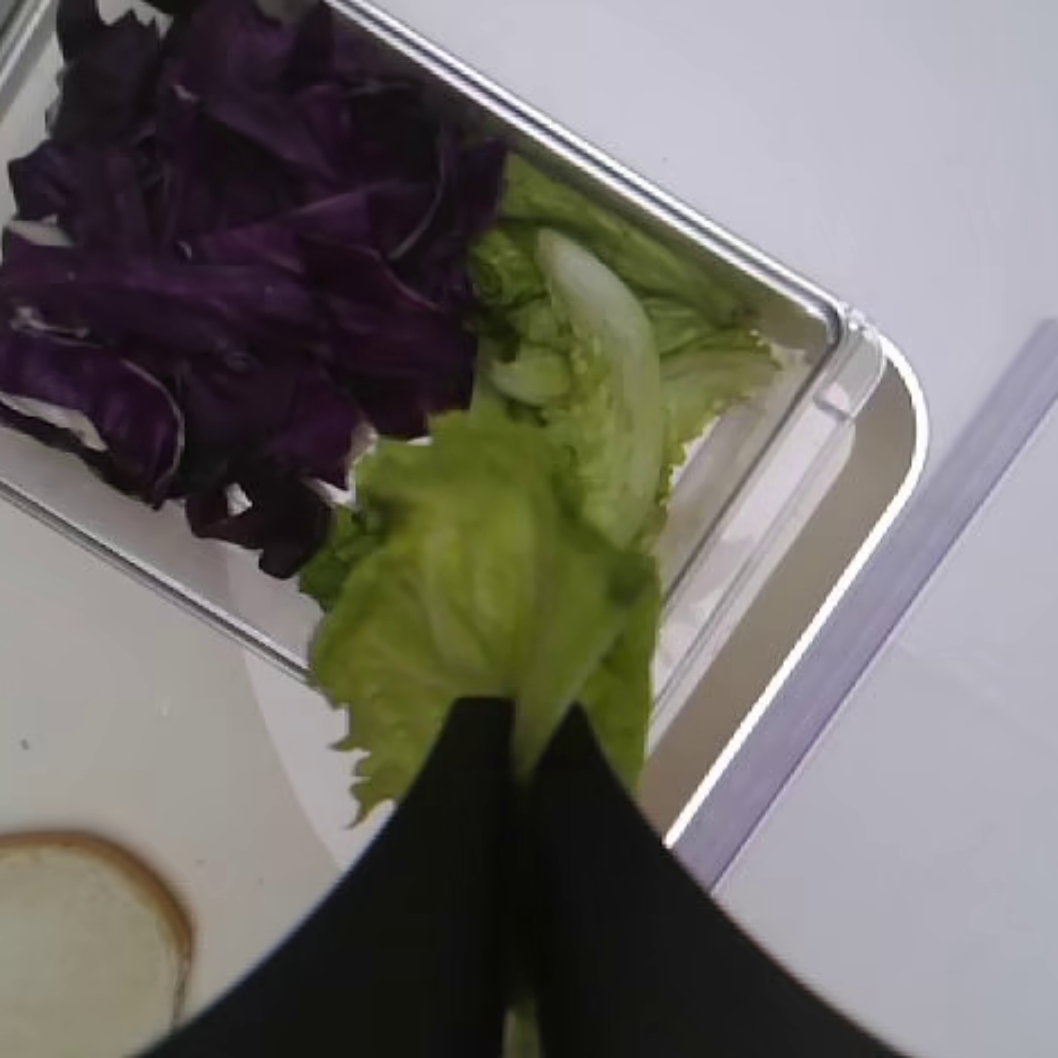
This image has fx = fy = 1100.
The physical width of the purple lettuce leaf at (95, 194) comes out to 0.032 m.
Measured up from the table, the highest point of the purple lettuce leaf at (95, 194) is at 0.027 m.
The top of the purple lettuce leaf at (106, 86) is 0.029 m above the table.
